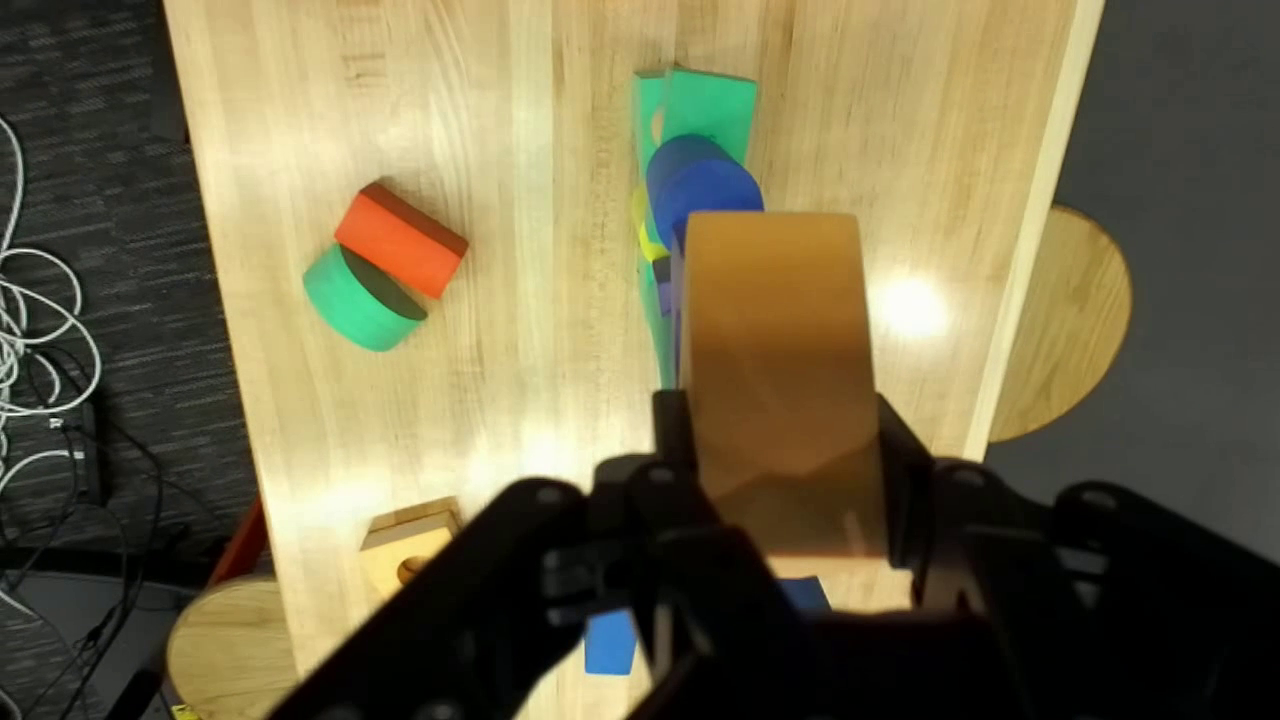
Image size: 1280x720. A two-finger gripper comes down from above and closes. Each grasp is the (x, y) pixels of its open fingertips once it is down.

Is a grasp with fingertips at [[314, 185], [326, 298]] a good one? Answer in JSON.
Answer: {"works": false, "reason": "misses"}

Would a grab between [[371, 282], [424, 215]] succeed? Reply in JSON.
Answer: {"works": false, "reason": "blocked"}

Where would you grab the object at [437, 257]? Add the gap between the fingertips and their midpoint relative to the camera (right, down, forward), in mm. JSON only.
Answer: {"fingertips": [[344, 205], [466, 266]], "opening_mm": 88, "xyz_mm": [-159, -84, 500]}

